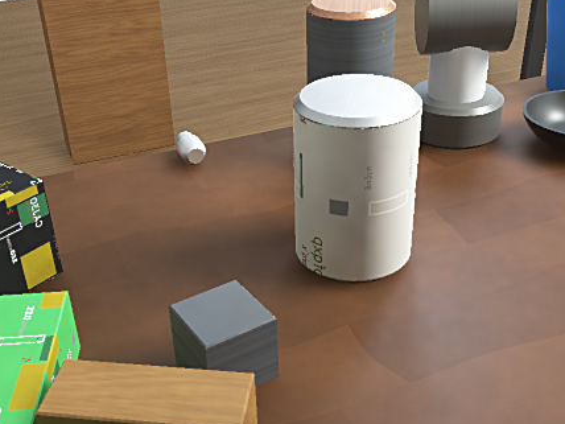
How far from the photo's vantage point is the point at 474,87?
0.608 metres

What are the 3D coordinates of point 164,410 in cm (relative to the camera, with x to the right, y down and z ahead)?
(-4.9, 8.2, 30.8)

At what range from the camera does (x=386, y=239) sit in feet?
1.468

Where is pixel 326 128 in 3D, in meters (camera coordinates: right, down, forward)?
(0.024, -0.045, 0.413)

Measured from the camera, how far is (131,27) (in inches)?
96.82

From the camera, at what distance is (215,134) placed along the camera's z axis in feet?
9.166

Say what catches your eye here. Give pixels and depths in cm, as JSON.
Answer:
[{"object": "plug", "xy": [190, 148], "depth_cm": 59.7}, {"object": "can", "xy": [355, 175], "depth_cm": 42.1}]

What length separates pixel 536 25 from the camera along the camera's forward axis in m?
2.630

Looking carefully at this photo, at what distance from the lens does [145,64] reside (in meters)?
2.536

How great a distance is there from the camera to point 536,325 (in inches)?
16.74

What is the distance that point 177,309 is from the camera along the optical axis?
0.379m
